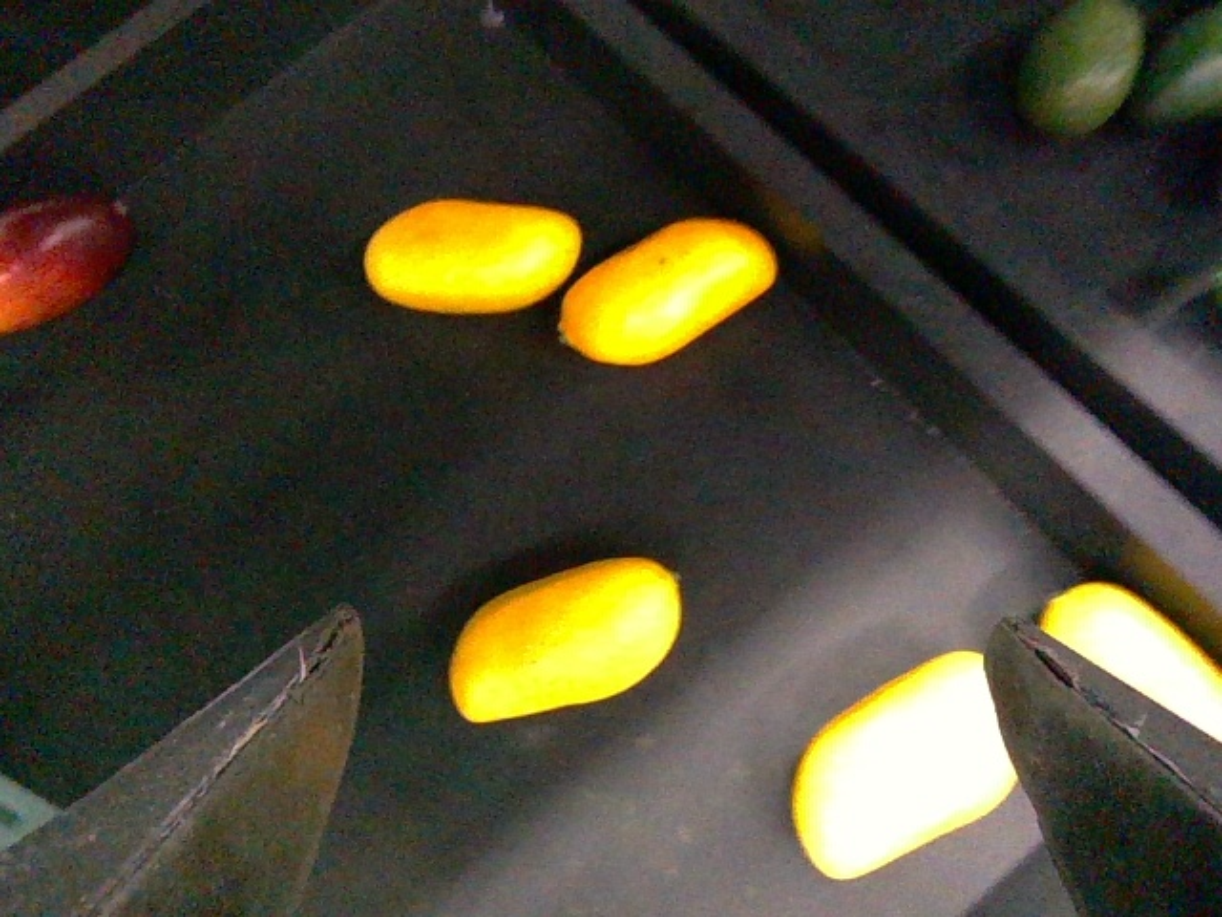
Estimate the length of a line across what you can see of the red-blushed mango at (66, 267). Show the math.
Physical span: about 6.8 cm
Edge pixels: (66, 197), (66, 314)
Span in the image = 314 - 197 = 117 px
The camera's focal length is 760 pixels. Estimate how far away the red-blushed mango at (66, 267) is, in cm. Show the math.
Depth = focal length * physical span / span in the image = 760 * 6.8 / 117 = 44.2 cm
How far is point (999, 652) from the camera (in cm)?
9.7
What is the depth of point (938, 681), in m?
0.34
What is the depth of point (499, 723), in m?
0.37
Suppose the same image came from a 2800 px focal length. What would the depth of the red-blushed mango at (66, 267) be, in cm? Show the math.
Depth = focal length * physical span / span in the image = 2800 * 6.8 / 117 = 162.7 cm
